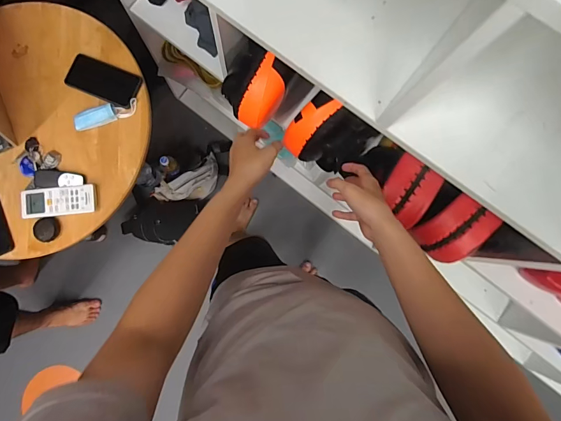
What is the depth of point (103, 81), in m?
0.80
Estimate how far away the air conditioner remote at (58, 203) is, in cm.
76.7
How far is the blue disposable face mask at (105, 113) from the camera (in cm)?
78.8
